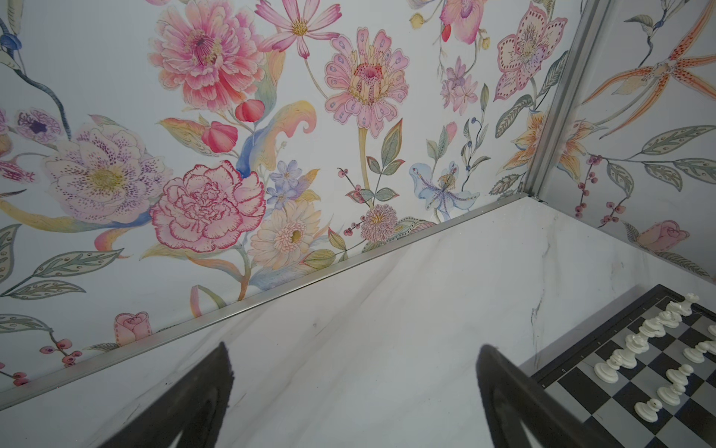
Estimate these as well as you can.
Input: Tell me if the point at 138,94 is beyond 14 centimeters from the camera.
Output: yes
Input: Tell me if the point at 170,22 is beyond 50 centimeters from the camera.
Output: no
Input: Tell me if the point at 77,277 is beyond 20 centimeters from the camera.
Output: yes
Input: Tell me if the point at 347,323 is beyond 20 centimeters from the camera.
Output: yes
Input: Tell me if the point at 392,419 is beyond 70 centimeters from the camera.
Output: no
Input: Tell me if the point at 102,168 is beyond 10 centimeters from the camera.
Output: yes
